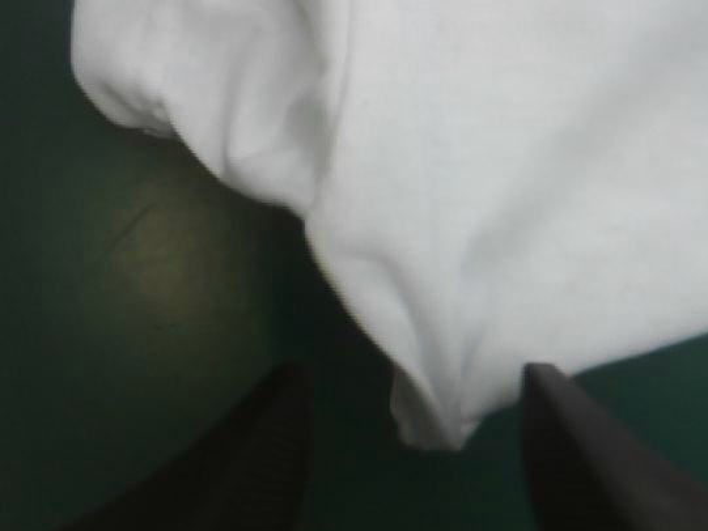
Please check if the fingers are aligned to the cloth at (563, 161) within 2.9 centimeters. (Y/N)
N
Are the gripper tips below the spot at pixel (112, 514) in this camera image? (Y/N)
N
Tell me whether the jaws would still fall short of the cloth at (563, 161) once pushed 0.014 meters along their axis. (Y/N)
Y
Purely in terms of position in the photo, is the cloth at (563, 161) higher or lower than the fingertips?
higher
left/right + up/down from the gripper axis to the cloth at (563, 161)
3.0 centimeters to the right / 3.9 centimeters up
